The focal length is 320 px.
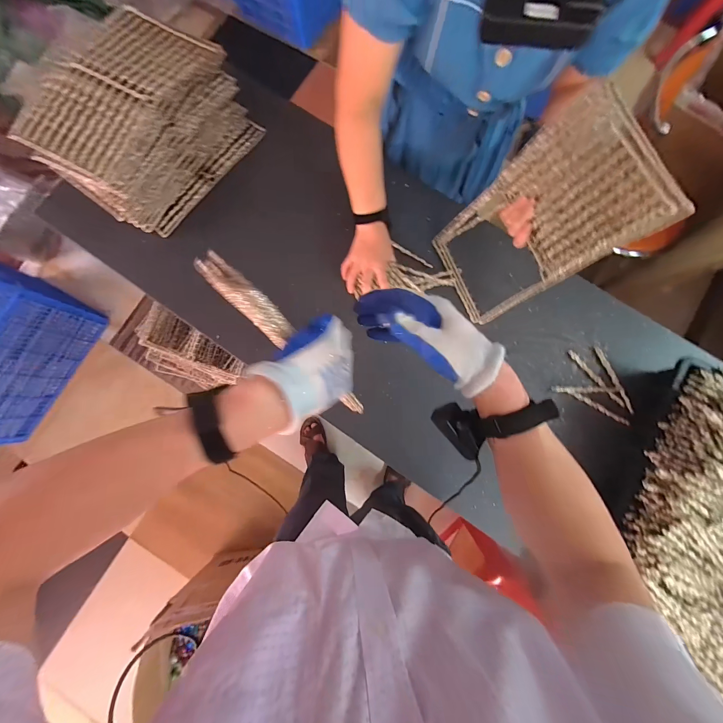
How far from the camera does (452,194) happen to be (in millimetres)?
915

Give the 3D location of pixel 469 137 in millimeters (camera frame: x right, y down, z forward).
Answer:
(250, -517, 728)

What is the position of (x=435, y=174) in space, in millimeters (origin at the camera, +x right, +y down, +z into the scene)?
(201, -507, 854)

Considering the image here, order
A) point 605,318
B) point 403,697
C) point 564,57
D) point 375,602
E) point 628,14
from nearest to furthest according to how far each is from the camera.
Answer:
1. point 403,697
2. point 375,602
3. point 628,14
4. point 564,57
5. point 605,318

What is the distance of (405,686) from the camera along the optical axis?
0.21 meters

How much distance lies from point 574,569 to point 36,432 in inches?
74.62

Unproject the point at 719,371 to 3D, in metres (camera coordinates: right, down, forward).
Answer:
(0.727, 0.020, 0.643)

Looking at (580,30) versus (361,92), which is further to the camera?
(361,92)

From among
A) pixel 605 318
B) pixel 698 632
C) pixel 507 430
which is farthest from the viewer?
pixel 605 318

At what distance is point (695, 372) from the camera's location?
638mm

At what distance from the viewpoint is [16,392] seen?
3.917 ft

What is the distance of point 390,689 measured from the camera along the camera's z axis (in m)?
0.21

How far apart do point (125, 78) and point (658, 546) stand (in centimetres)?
127.1

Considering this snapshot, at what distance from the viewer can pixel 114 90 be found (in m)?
0.59

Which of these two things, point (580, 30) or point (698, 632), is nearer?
point (580, 30)

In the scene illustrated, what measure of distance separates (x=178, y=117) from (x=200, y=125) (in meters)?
0.06

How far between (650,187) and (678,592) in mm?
668

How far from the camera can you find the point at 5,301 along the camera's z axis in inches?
40.96

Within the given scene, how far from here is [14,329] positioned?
109.9 centimetres

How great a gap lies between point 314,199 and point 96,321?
1263 millimetres

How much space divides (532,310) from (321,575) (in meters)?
0.67

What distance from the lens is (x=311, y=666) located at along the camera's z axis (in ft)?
0.71

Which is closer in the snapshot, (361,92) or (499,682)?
(499,682)
